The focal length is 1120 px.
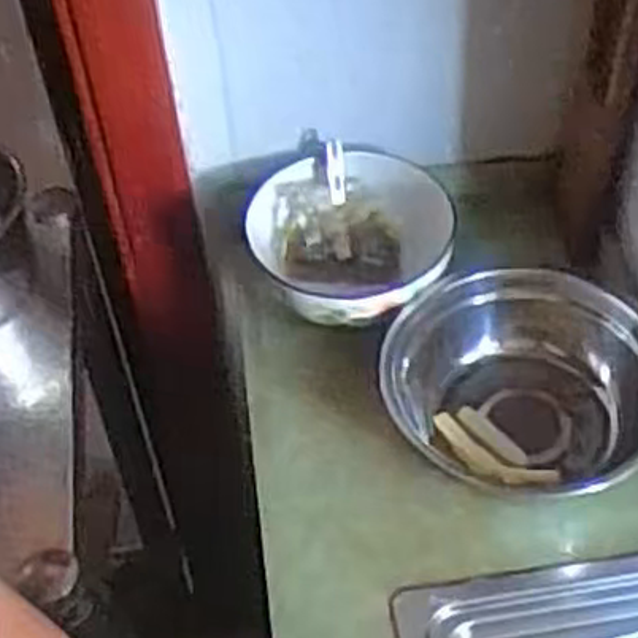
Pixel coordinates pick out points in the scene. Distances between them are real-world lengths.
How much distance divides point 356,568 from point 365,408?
0.134 m

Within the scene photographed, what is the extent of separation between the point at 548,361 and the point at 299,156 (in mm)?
255

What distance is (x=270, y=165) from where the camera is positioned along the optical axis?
901 mm

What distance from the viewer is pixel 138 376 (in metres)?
1.195

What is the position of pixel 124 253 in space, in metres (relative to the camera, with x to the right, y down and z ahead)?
(-0.170, -0.058, 1.009)

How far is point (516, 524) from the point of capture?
74.3cm

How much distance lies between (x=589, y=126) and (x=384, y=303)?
254 mm

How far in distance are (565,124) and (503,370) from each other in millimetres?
238

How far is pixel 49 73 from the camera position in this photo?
91.7 cm

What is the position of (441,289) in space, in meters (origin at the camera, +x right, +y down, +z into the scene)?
(0.089, -0.021, 0.810)

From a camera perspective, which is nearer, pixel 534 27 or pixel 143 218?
pixel 534 27

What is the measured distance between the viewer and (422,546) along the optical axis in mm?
739

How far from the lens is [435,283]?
80.4 cm

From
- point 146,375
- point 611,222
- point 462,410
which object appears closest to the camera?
point 462,410

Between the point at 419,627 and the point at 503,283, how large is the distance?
0.256m

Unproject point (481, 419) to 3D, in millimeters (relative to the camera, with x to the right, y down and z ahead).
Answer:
(118, 73, 805)

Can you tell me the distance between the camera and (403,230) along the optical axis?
886mm

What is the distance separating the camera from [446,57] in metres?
0.951

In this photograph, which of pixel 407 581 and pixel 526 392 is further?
pixel 526 392

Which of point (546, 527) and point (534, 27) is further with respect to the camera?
point (534, 27)

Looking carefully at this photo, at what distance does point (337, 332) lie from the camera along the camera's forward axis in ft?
2.822

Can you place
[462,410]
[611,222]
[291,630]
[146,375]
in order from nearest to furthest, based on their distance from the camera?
[291,630] → [462,410] → [611,222] → [146,375]

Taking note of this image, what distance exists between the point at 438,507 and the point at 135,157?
391mm
